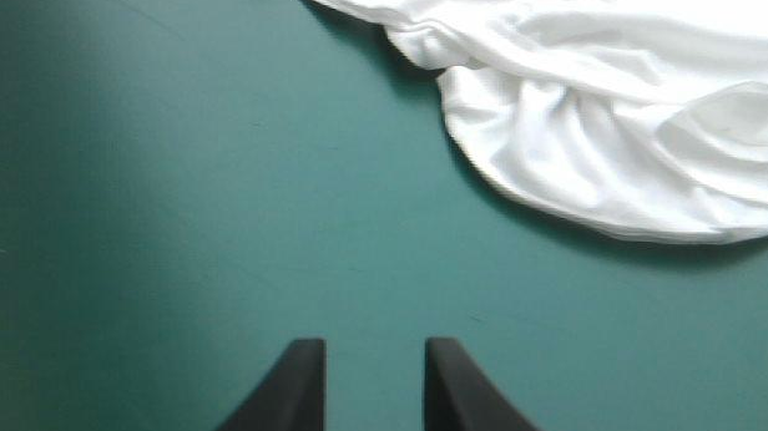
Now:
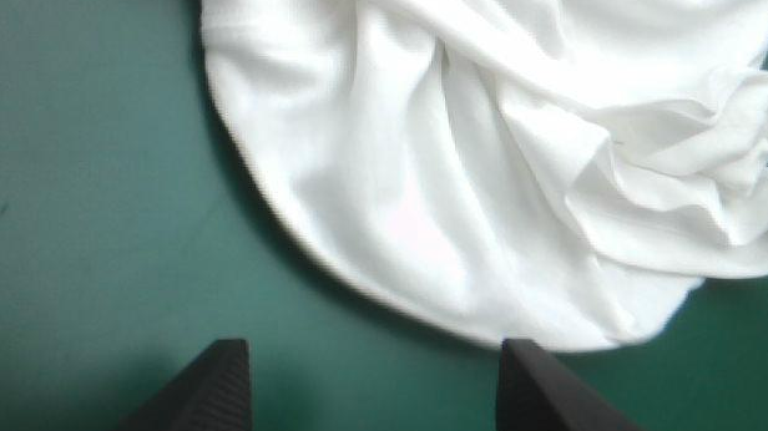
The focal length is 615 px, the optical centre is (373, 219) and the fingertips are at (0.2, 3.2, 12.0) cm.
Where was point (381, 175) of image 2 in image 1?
[530, 143]
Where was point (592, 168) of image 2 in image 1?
[674, 128]
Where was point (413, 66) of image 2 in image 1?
[549, 98]
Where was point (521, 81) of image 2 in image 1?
[625, 97]
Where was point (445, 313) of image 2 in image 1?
[578, 208]
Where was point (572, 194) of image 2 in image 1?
[665, 146]
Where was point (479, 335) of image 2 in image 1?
[605, 222]
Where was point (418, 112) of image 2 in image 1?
[559, 121]
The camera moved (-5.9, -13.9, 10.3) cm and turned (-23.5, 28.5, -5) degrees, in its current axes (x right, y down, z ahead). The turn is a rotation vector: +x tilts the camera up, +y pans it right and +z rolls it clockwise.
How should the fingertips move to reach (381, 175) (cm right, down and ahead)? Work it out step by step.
Same point in image 1: (530, 143)
Lens distortion: small
Corrected for the turn = (530, 143) rotated by (23.5, -28.5, 5) degrees = (233, -146)
Shift in y = -146 - 175 = -321 px
Pixels from centre = -146 - 219 = -365 px
Depth = (focal length * move down - pixels from centre * move ahead) / shift = (615 * (-13.9) - (-365) * 10.3) / (-321) = (-8548.5 - (-3759.5)) / (-321) = -4789 / (-321) = 14.9 cm
Right of the camera = (x - centre x) * depth / focal length = (381 - 373) * 14.9 / 615 = 0.2 cm
Down from the camera = (y - centre y) * depth / focal length = (175 - 219) * 14.9 / 615 = -1.1 cm
Offset = (right, down, depth) - fingertips = (0.2, -1.1, 14.9) - (0.2, 3.2, 12.0) = (0.0, -4.3, 2.9) cm
Is that point where the fingertips would close? no
